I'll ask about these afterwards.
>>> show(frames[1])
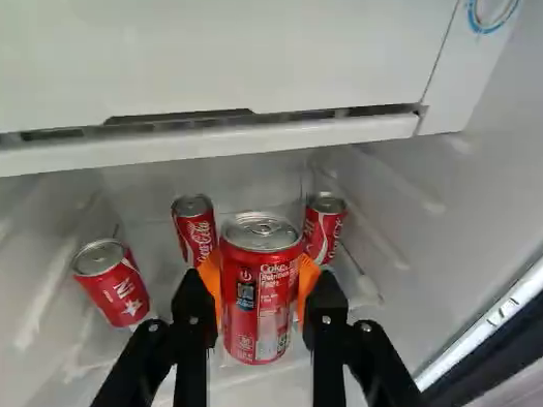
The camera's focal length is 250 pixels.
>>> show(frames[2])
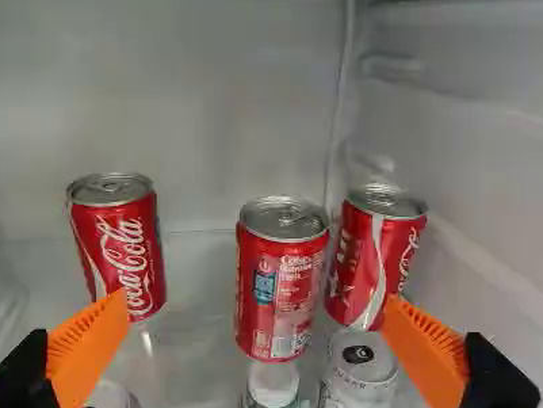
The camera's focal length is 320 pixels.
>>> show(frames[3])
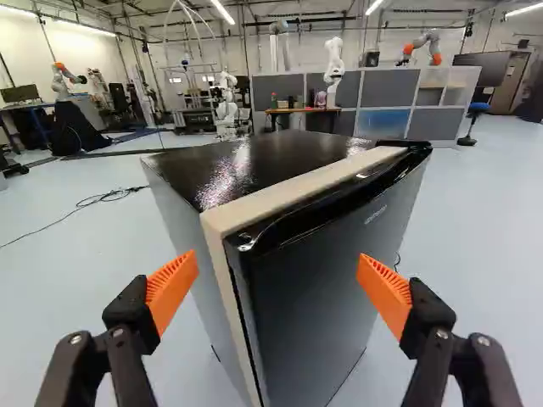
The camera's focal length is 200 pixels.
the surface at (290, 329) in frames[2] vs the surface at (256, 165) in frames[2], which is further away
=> Comparing how far the surface at (290, 329) in frames[2] and the surface at (256, 165) in frames[2] are from the camera, the farther is the surface at (256, 165) in frames[2].
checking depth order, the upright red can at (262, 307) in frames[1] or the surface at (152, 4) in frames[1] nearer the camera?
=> The nearer to the camera, of the upright red can at (262, 307) in frames[1] and the surface at (152, 4) in frames[1], is the surface at (152, 4) in frames[1].
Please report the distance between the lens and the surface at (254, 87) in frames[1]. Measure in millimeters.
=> The estimated depth of the surface at (254, 87) in frames[1] from the camera is 146 millimetres.
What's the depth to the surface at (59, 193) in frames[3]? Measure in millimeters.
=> The surface at (59, 193) in frames[3] lies at roughly 2396 millimetres from the camera.
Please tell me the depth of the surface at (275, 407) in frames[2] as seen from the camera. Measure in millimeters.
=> The scene depth at the surface at (275, 407) in frames[2] is 233 millimetres.
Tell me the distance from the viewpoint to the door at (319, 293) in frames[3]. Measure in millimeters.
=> The door at (319, 293) in frames[3] sits 293 millimetres from the camera.
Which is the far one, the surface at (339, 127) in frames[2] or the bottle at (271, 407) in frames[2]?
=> Of the surface at (339, 127) in frames[2] and the bottle at (271, 407) in frames[2], the one sitting further away is the surface at (339, 127) in frames[2].
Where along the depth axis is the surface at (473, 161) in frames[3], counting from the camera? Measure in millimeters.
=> The image puts the surface at (473, 161) in frames[3] at a depth of 2877 millimetres.
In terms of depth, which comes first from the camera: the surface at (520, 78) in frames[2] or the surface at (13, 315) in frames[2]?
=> Comparing the surface at (520, 78) in frames[2] and the surface at (13, 315) in frames[2], the smaller distance from the camera belongs to the surface at (520, 78) in frames[2].
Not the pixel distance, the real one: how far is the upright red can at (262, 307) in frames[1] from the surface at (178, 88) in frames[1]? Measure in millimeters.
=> From the upright red can at (262, 307) in frames[1] to the surface at (178, 88) in frames[1] it is 137 millimetres.
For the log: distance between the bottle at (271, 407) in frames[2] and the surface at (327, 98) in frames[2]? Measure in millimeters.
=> The Euclidean distance from the bottle at (271, 407) in frames[2] to the surface at (327, 98) in frames[2] measures 307 millimetres.
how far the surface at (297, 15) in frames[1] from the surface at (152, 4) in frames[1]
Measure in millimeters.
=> As the crow flies, the surface at (297, 15) in frames[1] to the surface at (152, 4) in frames[1] is 69 millimetres.
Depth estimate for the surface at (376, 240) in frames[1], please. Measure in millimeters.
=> The surface at (376, 240) in frames[1] sits 332 millimetres from the camera.
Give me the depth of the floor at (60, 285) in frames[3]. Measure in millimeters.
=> The floor at (60, 285) in frames[3] lies at roughly 1148 millimetres from the camera.
